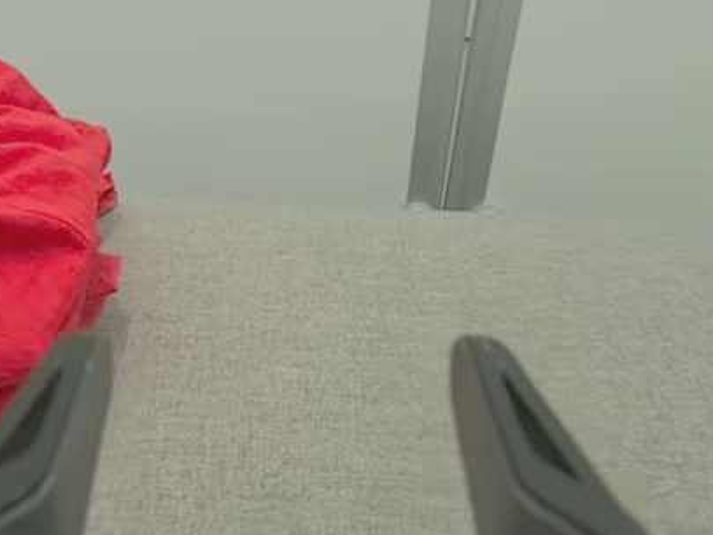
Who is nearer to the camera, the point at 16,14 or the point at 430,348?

It looks like the point at 430,348 is nearer.

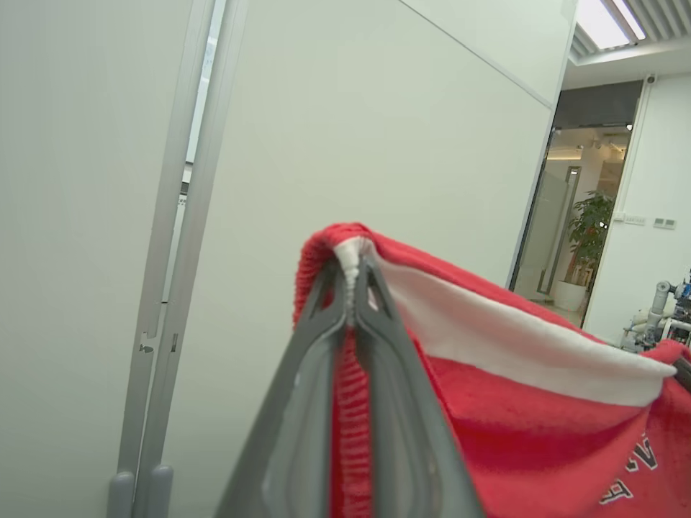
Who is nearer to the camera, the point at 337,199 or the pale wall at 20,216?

It looks like the pale wall at 20,216 is nearer.

